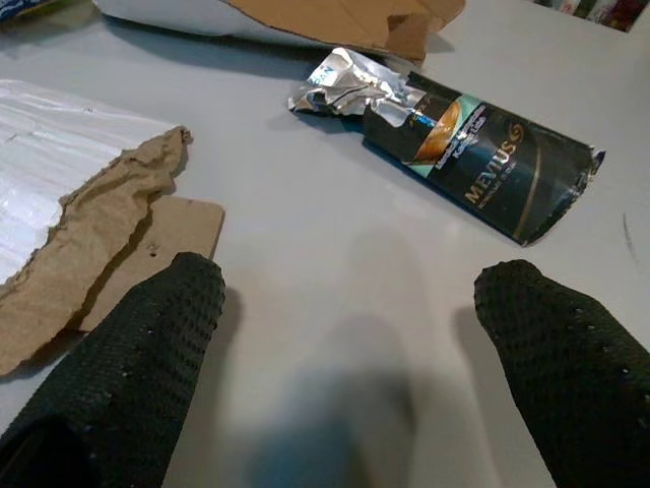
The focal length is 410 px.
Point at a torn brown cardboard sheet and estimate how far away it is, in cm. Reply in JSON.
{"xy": [44, 297], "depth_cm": 10.2}
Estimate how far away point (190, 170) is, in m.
0.149
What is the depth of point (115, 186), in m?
0.126
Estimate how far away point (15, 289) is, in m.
0.102
